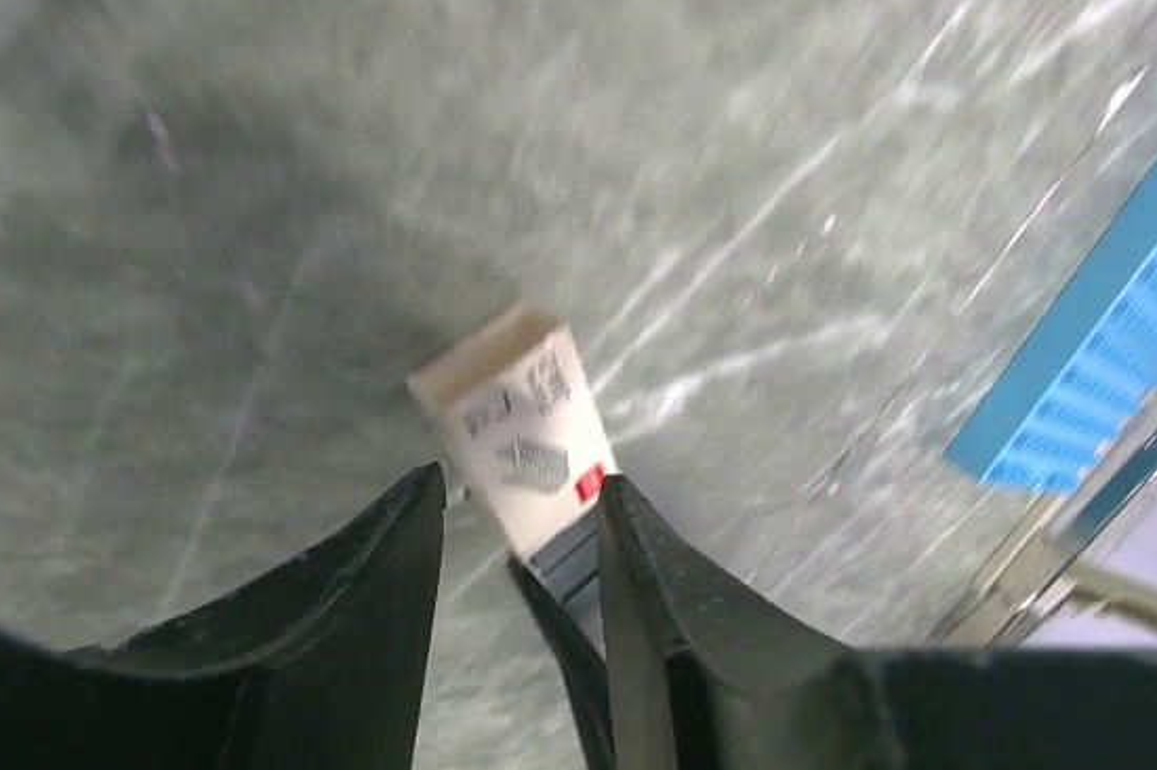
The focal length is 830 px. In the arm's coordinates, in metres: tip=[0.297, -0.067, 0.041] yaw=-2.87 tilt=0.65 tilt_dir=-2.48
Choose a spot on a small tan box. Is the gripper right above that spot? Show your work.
Small tan box: at (505, 394)
Where the gripper would land: (462, 424)
Gap right in the image ≈ 0.010 m
Gap up in the image ≈ 0.003 m
Image right, in the arm's axes = (cos(yaw), sin(yaw)) = (cos(-2.87), sin(-2.87)) = (-0.963, -0.268)
Image up, in the arm's axes = (-sin(yaw), cos(yaw)) = (0.268, -0.963)
Move = gap right × image right + gap up × image up = 0.010 × (-0.963, -0.268) + 0.003 × (0.268, -0.963) = (-0.009, -0.006) m
Goal = tip + move = (0.297, -0.067) + (-0.009, -0.006) = (0.288, -0.073) m
Length of the move = √((-0.009)² + (-0.006)²) = 0.011 m
Lined up (within 0.02 m)? 0.011 < 0.02, so yes
